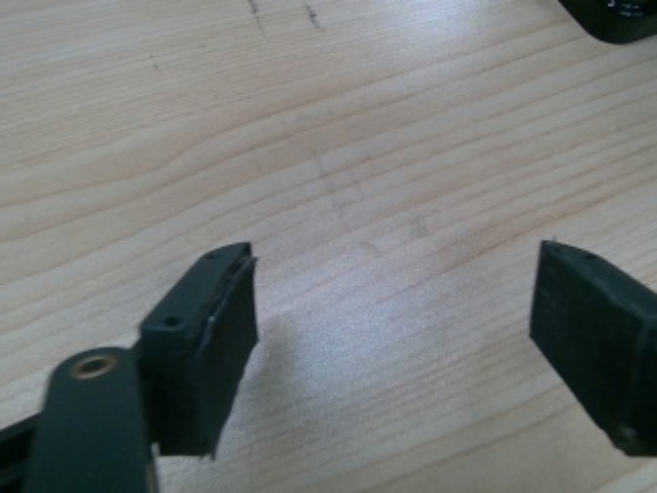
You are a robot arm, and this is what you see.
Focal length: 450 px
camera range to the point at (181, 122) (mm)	156
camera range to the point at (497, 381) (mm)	118
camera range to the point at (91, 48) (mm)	172
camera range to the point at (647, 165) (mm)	146
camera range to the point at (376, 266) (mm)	133
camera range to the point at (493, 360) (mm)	120
